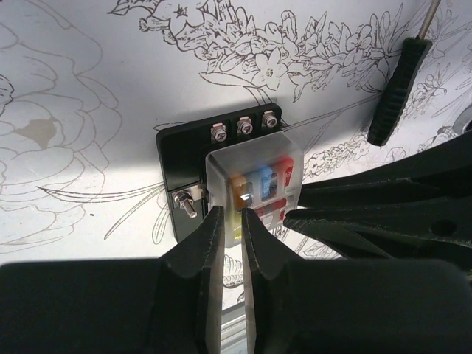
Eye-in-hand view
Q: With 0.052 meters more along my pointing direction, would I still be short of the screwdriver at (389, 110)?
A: Yep.
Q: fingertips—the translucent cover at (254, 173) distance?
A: 0.026 meters away.
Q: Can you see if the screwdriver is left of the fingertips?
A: Nope.
